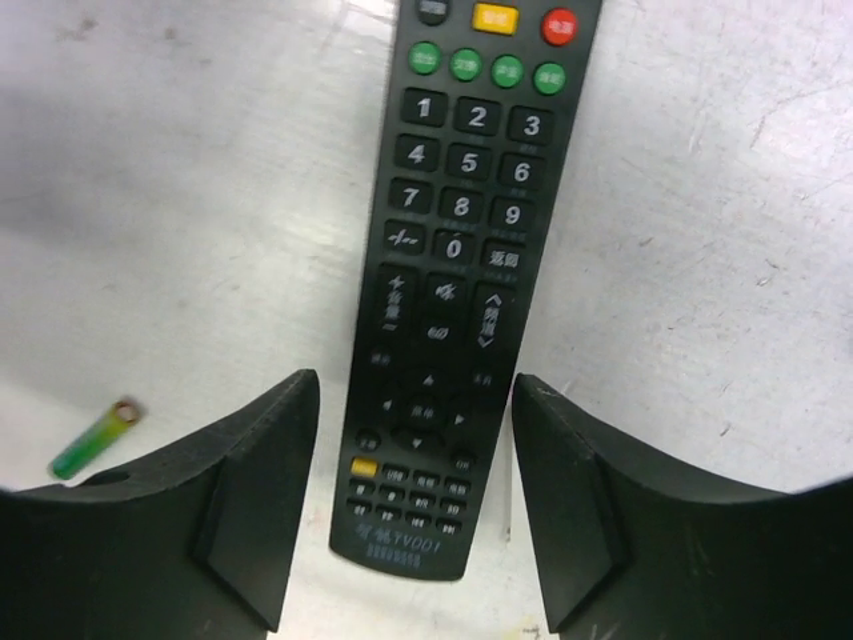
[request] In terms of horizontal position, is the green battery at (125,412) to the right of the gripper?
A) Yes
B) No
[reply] B)
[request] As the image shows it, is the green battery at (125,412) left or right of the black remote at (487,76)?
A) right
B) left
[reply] B)
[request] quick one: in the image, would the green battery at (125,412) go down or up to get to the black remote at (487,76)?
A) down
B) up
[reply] B)
